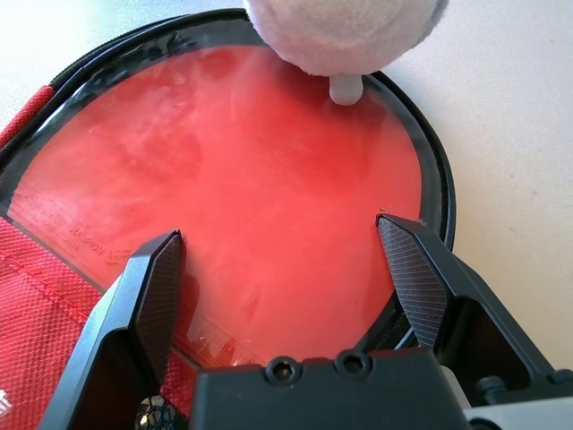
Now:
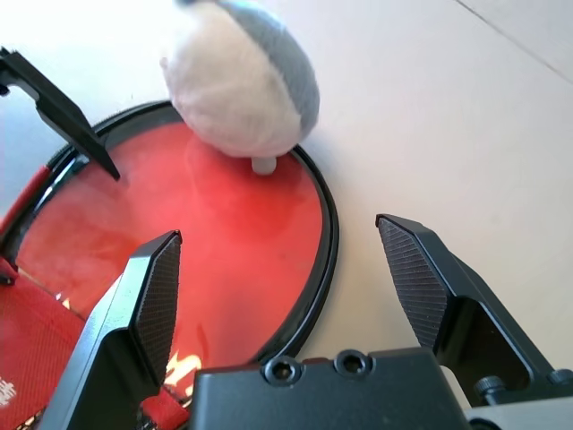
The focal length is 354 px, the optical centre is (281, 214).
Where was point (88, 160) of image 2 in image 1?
[108, 82]
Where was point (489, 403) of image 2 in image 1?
on the gripper
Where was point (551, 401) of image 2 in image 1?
on the gripper
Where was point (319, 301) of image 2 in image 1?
hidden
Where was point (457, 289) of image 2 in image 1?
on the gripper
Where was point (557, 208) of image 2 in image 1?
out of view
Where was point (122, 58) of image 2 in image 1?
out of view
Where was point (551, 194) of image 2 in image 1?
out of view
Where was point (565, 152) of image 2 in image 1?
out of view
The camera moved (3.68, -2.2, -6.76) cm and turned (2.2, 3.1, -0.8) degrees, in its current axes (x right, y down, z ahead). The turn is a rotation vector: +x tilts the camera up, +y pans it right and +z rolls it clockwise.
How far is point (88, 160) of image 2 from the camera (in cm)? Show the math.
Match in image 1: (108, 82)
Lens distortion: small
Without the rotation = (108, 82) rotated by (-2.2, -3.1, 0.8) degrees = (88, 91)
Shift in y = 91 - 160 = -69 px
Pixels from centre = 91 - 214 = -123 px
Depth = (focal length × move down - pixels from centre × move ahead) / shift = (354 × (-2.2) - (-123) × (-6.76)) / (-69) = (-778.8 - 831.48) / (-69) = -1610.28 / (-69) = 23.3 cm
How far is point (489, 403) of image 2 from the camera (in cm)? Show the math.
Match in image 1: it moves with the camera, so can't triangulate
Depth by eye ≈ 6.1 cm
